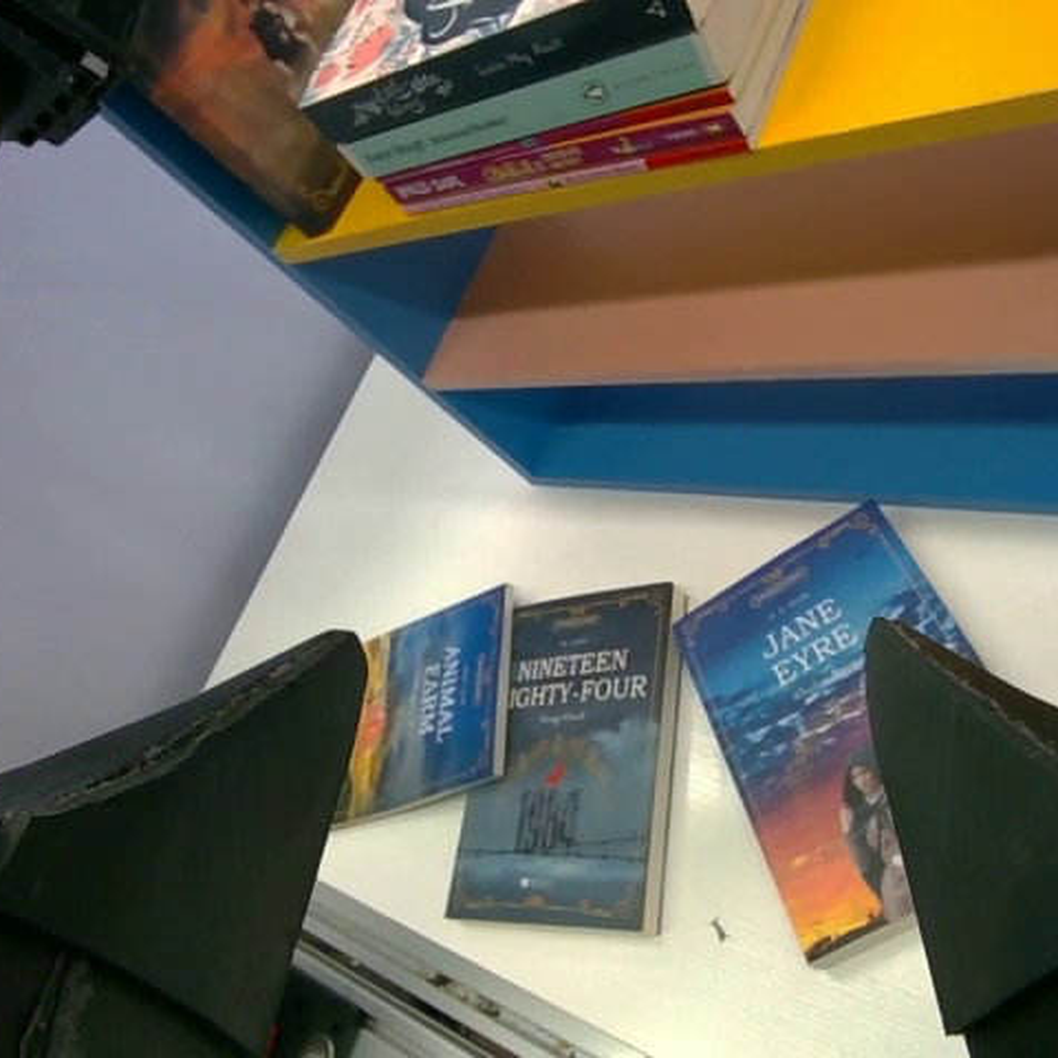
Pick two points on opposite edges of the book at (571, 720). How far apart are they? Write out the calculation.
Real size ≈ 20.5 cm
Edge pixels: (552, 924), (583, 595)
Size in the image = √((583 − 552)² + (924 − 595)²) = 330 px
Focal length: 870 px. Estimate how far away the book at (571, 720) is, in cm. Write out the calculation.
Depth = focal length × real size / size in the image = 870 × 20.5 / 330 = 54.0 cm
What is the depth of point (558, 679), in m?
0.57
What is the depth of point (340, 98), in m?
0.36
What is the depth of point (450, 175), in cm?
38.6
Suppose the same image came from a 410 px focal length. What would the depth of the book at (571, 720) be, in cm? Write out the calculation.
Depth = focal length × real size / size in the image = 410 × 20.5 / 330 = 25.5 cm
